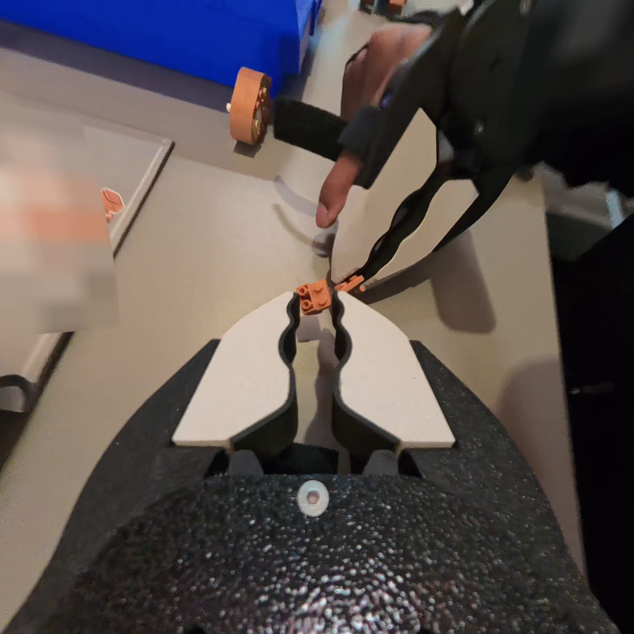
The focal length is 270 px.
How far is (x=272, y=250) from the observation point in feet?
0.615

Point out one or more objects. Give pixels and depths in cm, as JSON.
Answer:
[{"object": "grey mat", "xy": [140, 171], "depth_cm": 18.7}, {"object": "blue box", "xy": [154, 34], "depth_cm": 20.4}, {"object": "small orange studded bracket brick", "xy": [315, 301], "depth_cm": 14.2}, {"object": "brown round disc", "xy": [248, 104], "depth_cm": 18.6}, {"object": "beige table", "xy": [212, 261], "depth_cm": 17.7}]

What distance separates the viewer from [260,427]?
0.065 meters

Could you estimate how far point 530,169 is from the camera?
0.268 m

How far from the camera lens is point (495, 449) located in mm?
61

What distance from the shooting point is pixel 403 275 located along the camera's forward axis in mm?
200

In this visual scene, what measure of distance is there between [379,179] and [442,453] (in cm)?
12.1

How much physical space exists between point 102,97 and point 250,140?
120 millimetres

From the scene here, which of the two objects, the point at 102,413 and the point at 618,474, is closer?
the point at 102,413

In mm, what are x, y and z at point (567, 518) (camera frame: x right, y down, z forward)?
(153, 123, 162)

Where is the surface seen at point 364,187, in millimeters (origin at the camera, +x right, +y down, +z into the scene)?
(23, -64, 132)

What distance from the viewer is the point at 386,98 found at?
121mm

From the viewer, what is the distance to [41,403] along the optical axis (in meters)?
0.134

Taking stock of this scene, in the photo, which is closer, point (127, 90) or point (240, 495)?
point (240, 495)

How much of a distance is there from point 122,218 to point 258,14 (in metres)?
0.166

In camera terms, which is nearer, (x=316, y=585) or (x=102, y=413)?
(x=316, y=585)

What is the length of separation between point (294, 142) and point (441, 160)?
90 mm

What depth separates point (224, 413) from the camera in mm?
68
